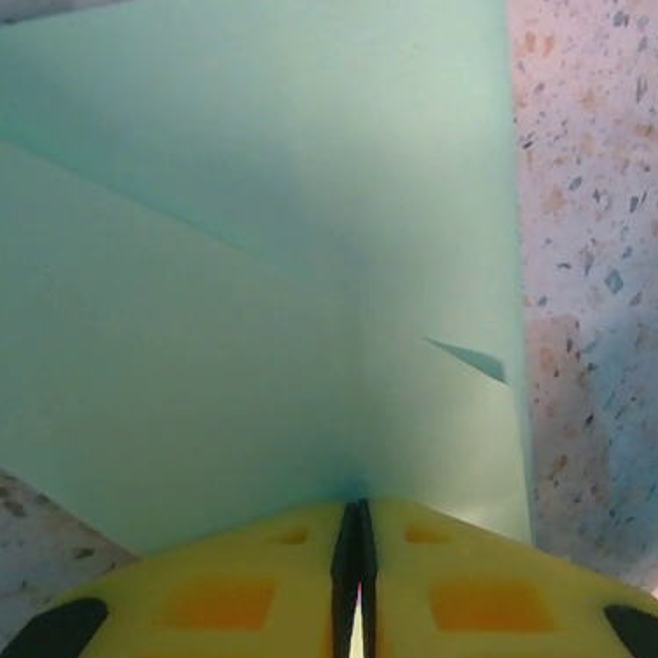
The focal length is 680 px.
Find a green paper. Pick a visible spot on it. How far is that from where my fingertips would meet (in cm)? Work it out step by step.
Where the fingertips would meet: at (353, 528), depth ≈ 9.3 cm
Green paper: at (175, 388), depth ≈ 7.2 cm
Forward = object depth − fingertip depth = 7.2 − 9.3 = -2.1 cm
Right of the fingertips ≈ -1.9 cm
Down from the fingertips ≈ -2.3 cm
Distance = √(forward² + right² + down²) = √((-2.1)² + (-1.9)² + (-2.3)²) = 3.6 cm
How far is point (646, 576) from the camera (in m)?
0.15
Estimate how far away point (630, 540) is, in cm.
13.7
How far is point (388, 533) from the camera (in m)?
0.08
